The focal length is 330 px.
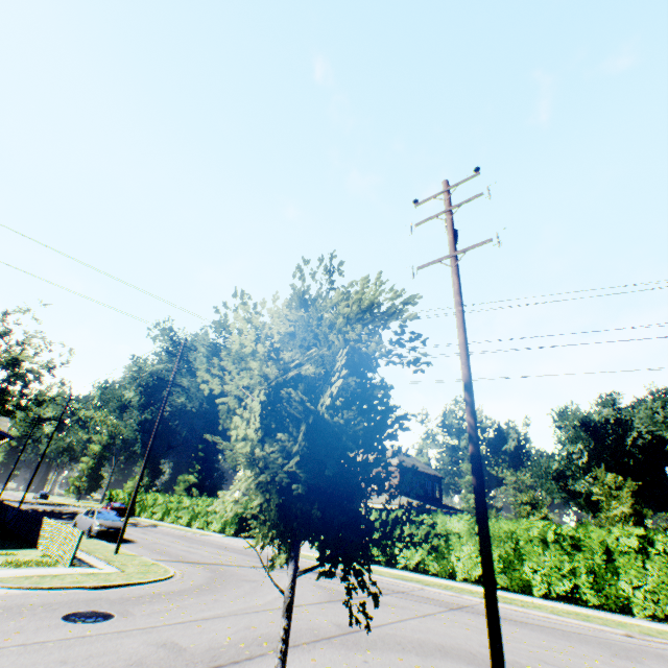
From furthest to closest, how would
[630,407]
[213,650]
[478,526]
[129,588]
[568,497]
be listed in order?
[630,407] > [568,497] > [129,588] > [213,650] > [478,526]

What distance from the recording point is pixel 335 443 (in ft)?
14.7

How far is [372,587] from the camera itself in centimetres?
1485

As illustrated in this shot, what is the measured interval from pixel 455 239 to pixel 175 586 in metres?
14.8

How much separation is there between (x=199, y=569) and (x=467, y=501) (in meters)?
71.7

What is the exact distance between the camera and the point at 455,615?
1153cm

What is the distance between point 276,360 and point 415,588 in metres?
16.5

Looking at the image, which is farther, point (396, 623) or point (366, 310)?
point (396, 623)

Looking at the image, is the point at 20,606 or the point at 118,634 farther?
the point at 20,606

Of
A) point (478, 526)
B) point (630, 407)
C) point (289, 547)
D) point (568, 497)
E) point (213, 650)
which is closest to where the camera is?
point (289, 547)

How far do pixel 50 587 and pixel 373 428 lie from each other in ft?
39.8

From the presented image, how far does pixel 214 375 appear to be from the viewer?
211 ft

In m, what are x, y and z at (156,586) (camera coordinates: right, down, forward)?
(-6.15, 8.71, 11.55)

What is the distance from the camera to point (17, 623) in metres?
7.41

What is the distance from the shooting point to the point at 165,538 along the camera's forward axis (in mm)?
25188

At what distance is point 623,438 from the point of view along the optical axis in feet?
177

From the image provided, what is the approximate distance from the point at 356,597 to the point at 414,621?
3095 mm

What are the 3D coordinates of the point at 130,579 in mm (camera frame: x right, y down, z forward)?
(-7118, 8619, 11711)

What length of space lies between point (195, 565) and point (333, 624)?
992 centimetres

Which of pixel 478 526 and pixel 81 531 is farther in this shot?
pixel 81 531

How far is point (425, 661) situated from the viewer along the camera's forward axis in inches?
294

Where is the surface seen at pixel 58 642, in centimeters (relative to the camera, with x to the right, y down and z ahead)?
(-553, 620, 671)

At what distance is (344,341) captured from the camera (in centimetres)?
532
